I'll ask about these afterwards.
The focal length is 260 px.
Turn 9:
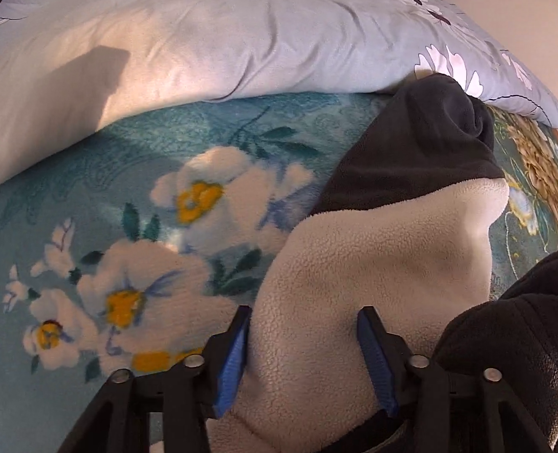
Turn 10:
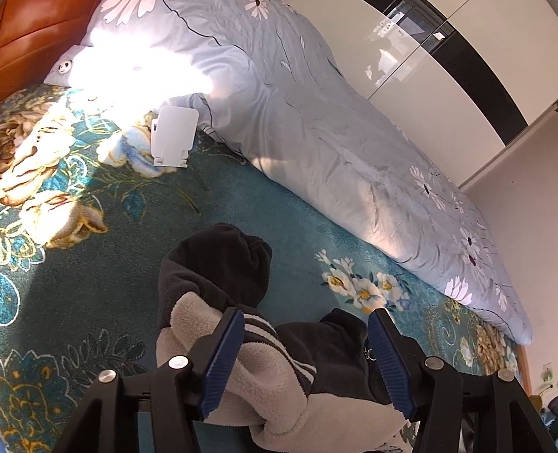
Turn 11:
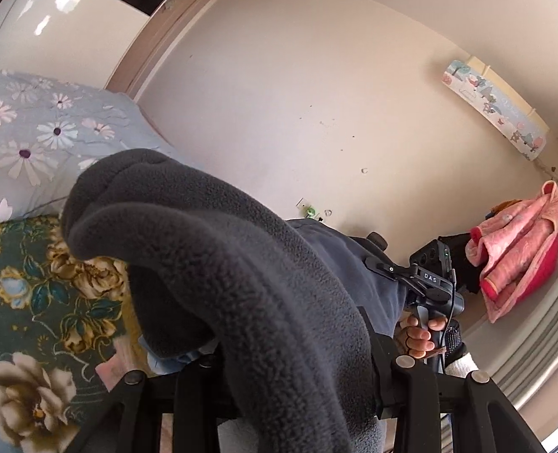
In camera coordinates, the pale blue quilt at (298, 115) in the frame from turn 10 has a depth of 46 cm.
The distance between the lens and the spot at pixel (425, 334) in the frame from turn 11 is 31 cm.
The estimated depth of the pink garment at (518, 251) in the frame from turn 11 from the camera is 75 cm.
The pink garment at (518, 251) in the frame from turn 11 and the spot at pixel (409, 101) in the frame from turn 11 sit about 135 cm from each other.
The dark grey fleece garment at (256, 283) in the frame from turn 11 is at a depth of 7 cm.
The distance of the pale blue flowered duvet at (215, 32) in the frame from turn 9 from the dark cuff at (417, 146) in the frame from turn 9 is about 17 cm.
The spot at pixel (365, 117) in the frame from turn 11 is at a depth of 175 cm.
